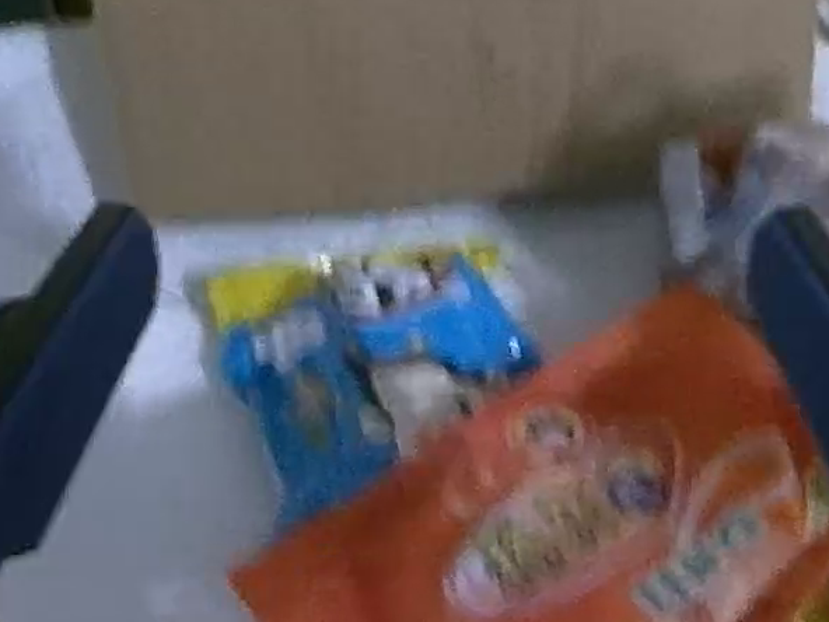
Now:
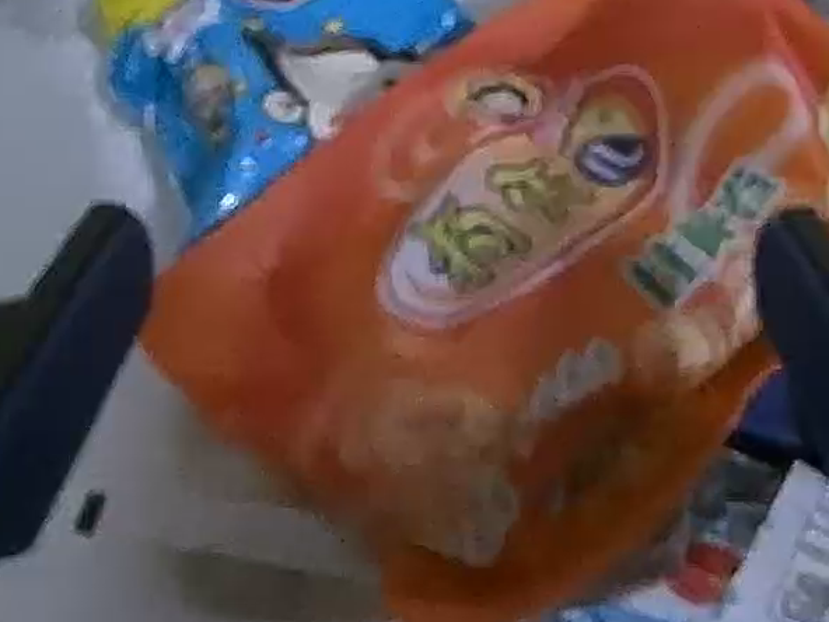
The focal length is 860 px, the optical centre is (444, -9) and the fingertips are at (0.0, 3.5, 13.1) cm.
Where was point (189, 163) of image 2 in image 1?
[288, 453]
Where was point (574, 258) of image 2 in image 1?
[595, 573]
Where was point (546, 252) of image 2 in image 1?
[575, 567]
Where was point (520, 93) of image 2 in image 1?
[568, 430]
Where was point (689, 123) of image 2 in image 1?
[700, 471]
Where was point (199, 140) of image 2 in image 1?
[299, 439]
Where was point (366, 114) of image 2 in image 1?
[442, 438]
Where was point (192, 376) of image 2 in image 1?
out of view
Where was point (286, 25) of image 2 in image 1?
[377, 344]
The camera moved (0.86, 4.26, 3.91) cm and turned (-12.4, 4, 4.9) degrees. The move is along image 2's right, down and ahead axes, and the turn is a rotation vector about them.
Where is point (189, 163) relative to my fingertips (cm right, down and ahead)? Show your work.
Same point in image 1: (288, 453)
Lens distortion: too large to triangulate
Depth by eye ≈ 18.4 cm
Right of the camera ≈ -5.7 cm
Down from the camera ≈ 3.8 cm
Offset = (right, down, depth) - fingertips = (-5.7, 3.8, 18.4) - (0.0, 3.5, 13.1) = (-5.7, 0.3, 5.3) cm
Between the fingers? no
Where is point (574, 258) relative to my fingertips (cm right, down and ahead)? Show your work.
Same point in image 1: (595, 573)
Lens distortion: too large to triangulate
Depth by eye ≈ 13.9 cm
Right of the camera ≈ 2.2 cm
Down from the camera ≈ 4.5 cm
Offset = (right, down, depth) - fingertips = (2.2, 4.5, 13.9) - (0.0, 3.5, 13.1) = (2.2, 1.0, 0.8) cm
Between the fingers? maybe
